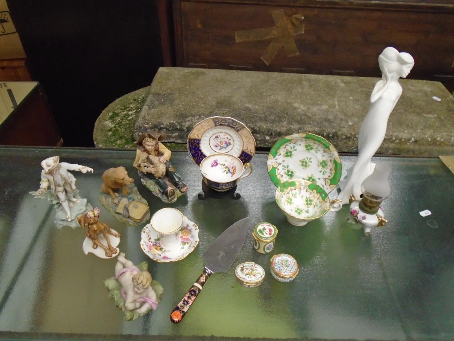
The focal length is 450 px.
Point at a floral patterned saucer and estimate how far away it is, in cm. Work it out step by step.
Pixel: (305, 161)
Endpoints: (268, 155), (341, 167)
Span in the image = sqrt((341 - 268)**2 + (167 - 155)**2) = 74 px
Real span ~ 14.2 cm
Distance from the camera = focal length * real span / span in the image = 450 * 14.2 / 74 = 86.4 cm
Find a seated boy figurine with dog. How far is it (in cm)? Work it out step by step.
Pixel: (158, 167)
Endpoints: (142, 133), (173, 201)
Span in the image = sqrt((173 - 142)**2 + (201 - 133)**2) = 75 px
Real span ~ 13.7 cm
Distance from the camera = focal length * real span / span in the image = 450 * 13.7 / 75 = 82.2 cm
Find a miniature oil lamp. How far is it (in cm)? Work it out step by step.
Pixel: (371, 199)
Endpoints: (364, 233), (382, 163)
Span in the image = sqrt((382 - 364)**2 + (233 - 163)**2) = 72 px
Real span ~ 12.3 cm
Distance from the camera = focal length * real span / span in the image = 450 * 12.3 / 72 = 76.9 cm
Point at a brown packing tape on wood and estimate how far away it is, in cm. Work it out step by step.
Pixel: (275, 34)
Endpoints: (236, 41), (304, 27)
Span in the image = sqrt((304 - 236)**2 + (41 - 27)**2) = 69 px
Real span ~ 19.7 cm
Distance from the camera = focal length * real span / span in the image = 450 * 19.7 / 69 = 128.5 cm
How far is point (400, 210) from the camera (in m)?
0.868
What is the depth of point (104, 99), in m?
1.406
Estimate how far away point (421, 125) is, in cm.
103.6
